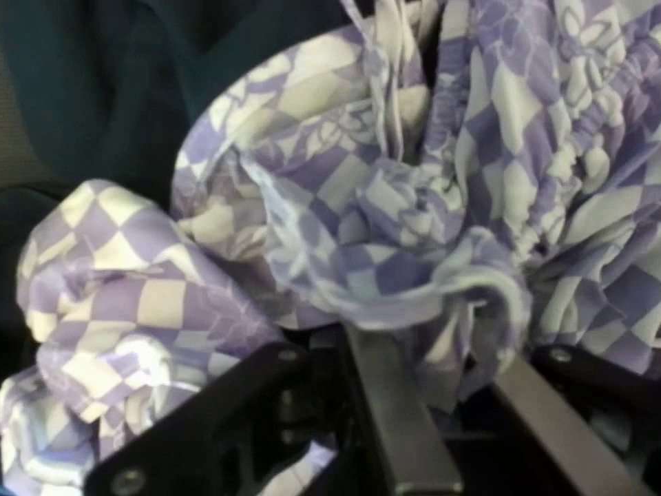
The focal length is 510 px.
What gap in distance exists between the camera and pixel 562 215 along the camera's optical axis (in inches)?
5.15

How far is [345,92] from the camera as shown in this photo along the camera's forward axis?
139 mm

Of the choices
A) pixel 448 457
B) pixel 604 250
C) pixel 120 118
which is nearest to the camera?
pixel 448 457

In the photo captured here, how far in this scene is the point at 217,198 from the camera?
0.146m

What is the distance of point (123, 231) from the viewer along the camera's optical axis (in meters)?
0.143

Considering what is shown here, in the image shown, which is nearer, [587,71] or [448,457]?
[448,457]

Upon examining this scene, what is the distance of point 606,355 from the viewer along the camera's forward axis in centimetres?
14.0

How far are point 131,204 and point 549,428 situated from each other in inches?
4.72

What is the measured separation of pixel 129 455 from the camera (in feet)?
0.274

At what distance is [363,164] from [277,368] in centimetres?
5.7

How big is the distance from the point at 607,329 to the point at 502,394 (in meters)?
0.057

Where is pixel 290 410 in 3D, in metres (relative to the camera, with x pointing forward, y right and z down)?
(0.115, -0.009, 0.037)

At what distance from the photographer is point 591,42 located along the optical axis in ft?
0.444

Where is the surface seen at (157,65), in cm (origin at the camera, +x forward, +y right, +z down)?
(15.8, -5.5, -5.8)

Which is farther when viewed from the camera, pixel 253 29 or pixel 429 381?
pixel 253 29

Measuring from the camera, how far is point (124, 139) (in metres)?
0.167

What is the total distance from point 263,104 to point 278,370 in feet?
0.237

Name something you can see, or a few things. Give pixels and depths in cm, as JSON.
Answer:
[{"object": "purple clothing", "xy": [418, 207], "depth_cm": 12.5}]
